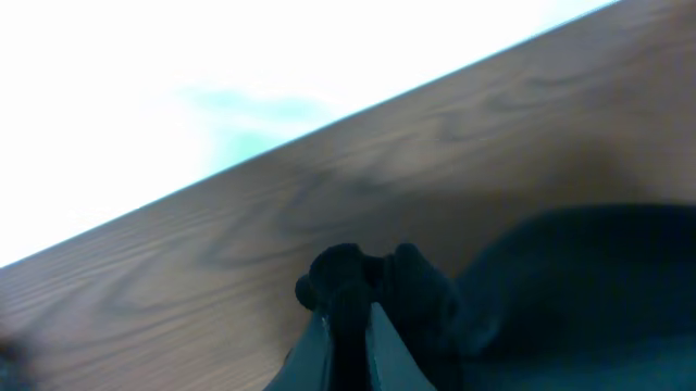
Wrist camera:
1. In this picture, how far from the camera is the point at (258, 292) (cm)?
39.0 centimetres or so.
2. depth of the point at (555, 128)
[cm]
48.0 centimetres or so.
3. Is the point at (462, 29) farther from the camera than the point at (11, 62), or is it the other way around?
Farther: the point at (462, 29)
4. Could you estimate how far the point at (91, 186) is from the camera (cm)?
Approximately 36.9 centimetres.
